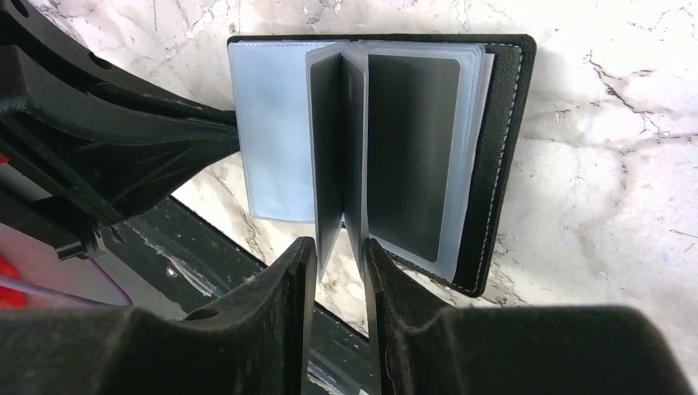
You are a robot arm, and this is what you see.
depth from camera for the dark credit card at <411, 148>
Give it in cm. Answer in a sentence.
The dark credit card at <411, 148> sits about 16 centimetres away.
what depth is the cover at <502, 148> at
Give it in cm. Tell me briefly.
14 centimetres.
If you measured straight from the dark credit card at <411, 148> to the cover at <502, 148> with a ruler, what would you get? Give it in cm. Tell me briefly.
approx 4 centimetres
Which sits further from the lens, pixel <230, 211> or pixel <463, 73>? Answer in a sentence.
Pixel <230, 211> is further away.
What distance separates pixel <445, 176> from the camera? Give it in cm. Answer in a sentence.
Pixel <445, 176> sits about 15 centimetres away.
